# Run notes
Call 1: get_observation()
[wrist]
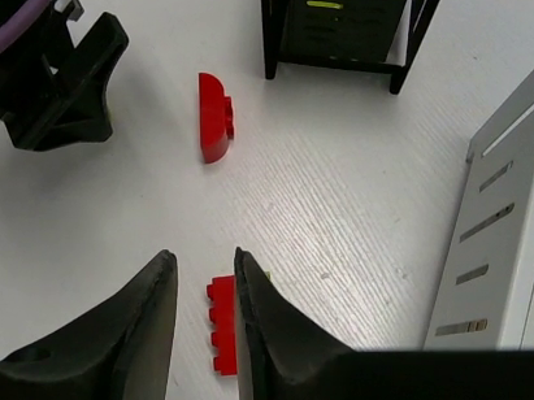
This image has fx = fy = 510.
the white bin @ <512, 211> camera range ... 26.7 centimeters
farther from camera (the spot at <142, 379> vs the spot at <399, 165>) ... the spot at <399, 165>
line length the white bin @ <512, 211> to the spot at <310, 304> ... 15.1 centimeters
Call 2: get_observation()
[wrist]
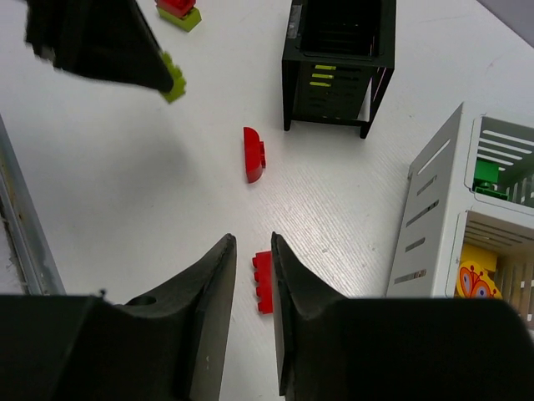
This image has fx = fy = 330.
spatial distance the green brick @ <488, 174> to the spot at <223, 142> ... 30.6 centimeters
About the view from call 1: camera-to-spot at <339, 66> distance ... 42.0 centimeters
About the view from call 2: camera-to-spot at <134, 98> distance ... 47.0 centimeters
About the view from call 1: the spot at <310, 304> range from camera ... 36.5 centimeters
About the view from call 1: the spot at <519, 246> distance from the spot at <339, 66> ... 22.5 centimeters
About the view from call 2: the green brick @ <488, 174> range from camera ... 31.6 centimeters
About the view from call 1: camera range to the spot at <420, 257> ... 37.5 centimeters
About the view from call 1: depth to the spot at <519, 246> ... 24.5 centimeters
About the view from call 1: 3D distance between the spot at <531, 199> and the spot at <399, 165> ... 15.0 centimeters
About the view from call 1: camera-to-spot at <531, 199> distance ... 25.1 centimeters
